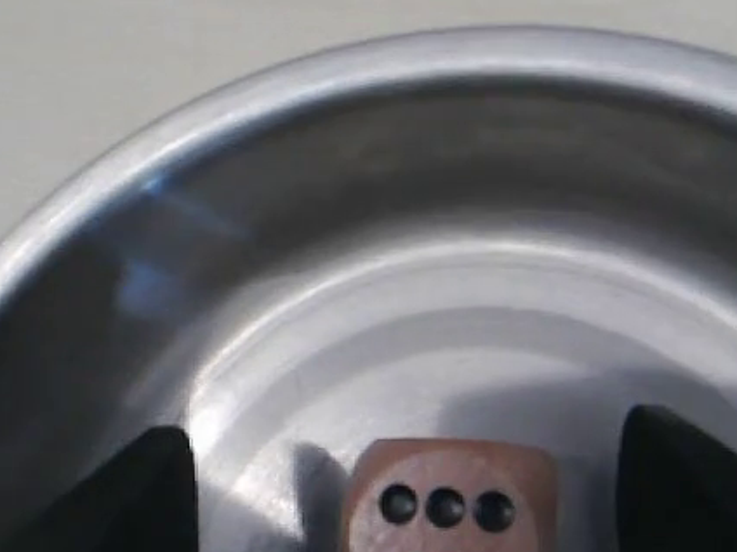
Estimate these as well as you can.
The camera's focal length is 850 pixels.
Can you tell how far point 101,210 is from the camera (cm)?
Around 12.7 cm.

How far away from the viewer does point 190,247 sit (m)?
Around 0.140 m.

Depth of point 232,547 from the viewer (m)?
Around 0.151 m.

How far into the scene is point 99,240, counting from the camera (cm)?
Around 12.9 cm.

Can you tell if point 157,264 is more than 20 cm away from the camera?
No.

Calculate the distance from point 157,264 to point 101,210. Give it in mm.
Around 15 mm.

